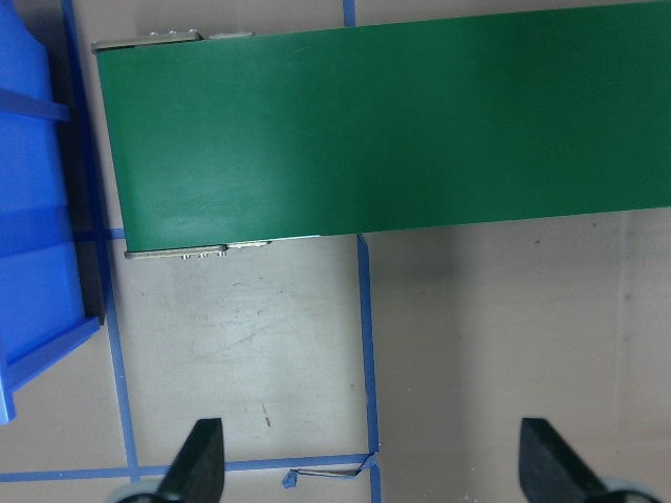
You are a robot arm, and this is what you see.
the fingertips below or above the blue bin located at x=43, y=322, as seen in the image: below
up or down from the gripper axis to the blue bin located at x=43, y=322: down
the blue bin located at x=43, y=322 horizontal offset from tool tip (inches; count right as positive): -9.8
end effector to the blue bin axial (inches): 8.7
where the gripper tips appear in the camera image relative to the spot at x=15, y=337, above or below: below
